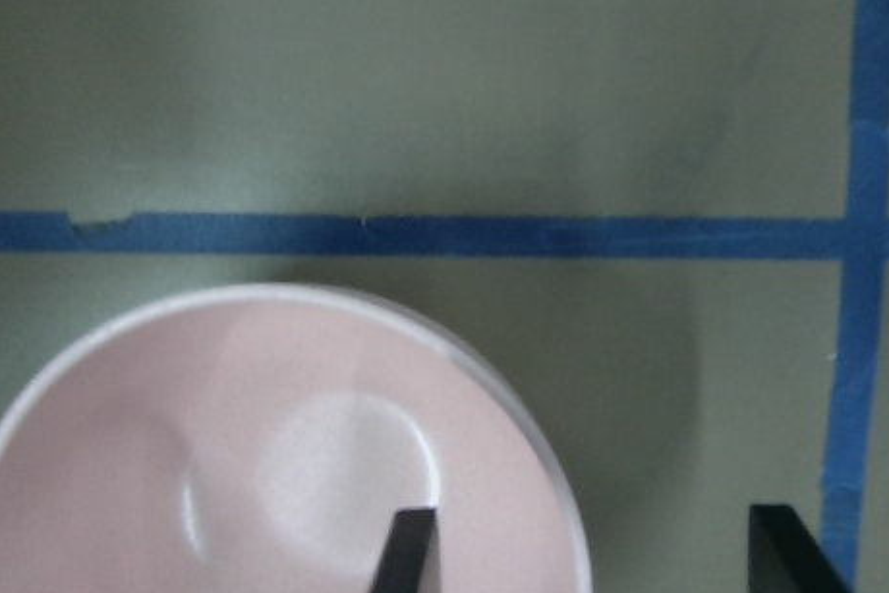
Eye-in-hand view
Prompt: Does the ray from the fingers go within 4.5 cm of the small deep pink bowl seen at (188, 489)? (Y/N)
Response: N

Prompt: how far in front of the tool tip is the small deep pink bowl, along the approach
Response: About 5.8 cm

